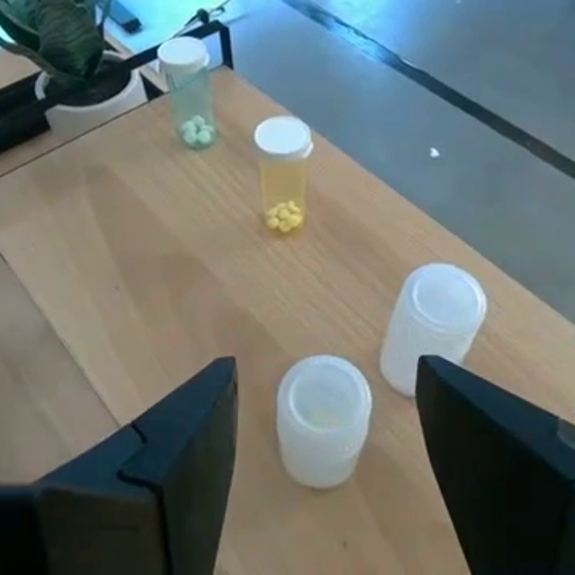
The yellow bottle has a width of 0.023 meters.
The yellow bottle has a depth from the camera of 0.242 meters.
